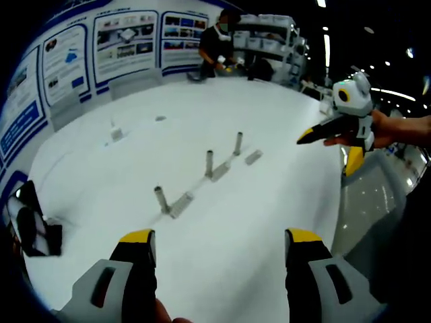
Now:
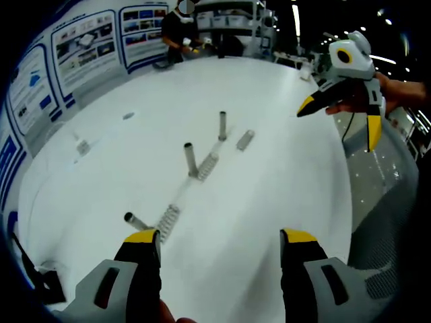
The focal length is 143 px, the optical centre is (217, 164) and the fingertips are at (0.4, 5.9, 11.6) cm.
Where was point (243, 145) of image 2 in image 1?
[250, 161]
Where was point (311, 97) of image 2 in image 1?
[311, 129]
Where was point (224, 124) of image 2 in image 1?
[240, 142]
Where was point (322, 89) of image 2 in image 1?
[322, 123]
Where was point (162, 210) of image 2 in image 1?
[179, 195]
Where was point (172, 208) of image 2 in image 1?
[187, 195]
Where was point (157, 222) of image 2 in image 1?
[173, 203]
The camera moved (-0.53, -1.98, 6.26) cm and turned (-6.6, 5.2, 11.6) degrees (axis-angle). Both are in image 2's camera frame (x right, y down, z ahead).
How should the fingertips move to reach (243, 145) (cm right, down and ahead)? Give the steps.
Same point in image 1: (250, 161)
Lens distortion: small
Corrected for the turn = (250, 161) rotated by (6.6, -5.2, -11.6) degrees = (234, 139)
Parallax in x = 234 - 243 = -9 px, too small to triangulate
Estimated depth ~ 25.3 cm
Right of the camera ~ 4.6 cm
Down from the camera ~ -3.6 cm
Offset = (right, down, depth) - fingertips = (4.6, -3.6, 25.3) - (0.4, 5.9, 11.6) = (4.2, -9.5, 13.7) cm
Would closing now pinch that exact spot? no
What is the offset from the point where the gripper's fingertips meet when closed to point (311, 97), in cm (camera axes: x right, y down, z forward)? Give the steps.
Same point in image 1: (311, 129)
Lens distortion: too large to triangulate
Estimated depth ~ 19.1 cm
Right of the camera ~ 16.5 cm
Down from the camera ~ -11.9 cm
Offset = (right, down, depth) - fingertips = (16.5, -11.9, 19.1) - (0.4, 5.9, 11.6) = (16.1, -17.8, 7.5) cm
Would closing now pinch that exact spot? no
